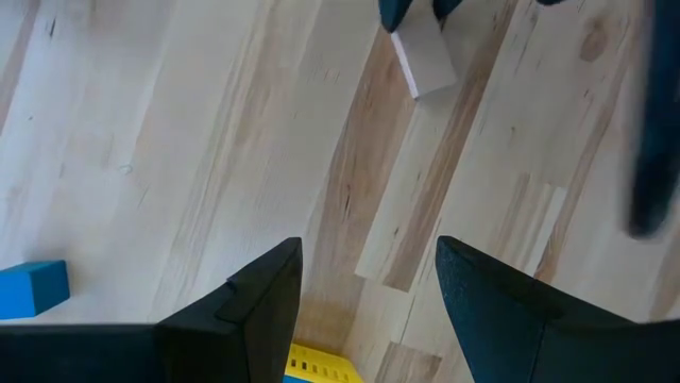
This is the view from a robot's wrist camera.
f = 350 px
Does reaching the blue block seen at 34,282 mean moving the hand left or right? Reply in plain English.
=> Compared with the jaws, the blue block seen at 34,282 is off to the left.
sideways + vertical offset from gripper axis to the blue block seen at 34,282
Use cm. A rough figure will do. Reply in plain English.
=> To center the blue block seen at 34,282 on the tool axis, the gripper moves 21 cm left and 7 cm down.
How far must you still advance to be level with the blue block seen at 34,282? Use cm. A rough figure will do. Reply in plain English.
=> The forward distance from the fingertips along the gripper's pointing direction to the blue block seen at 34,282 is 9 cm.
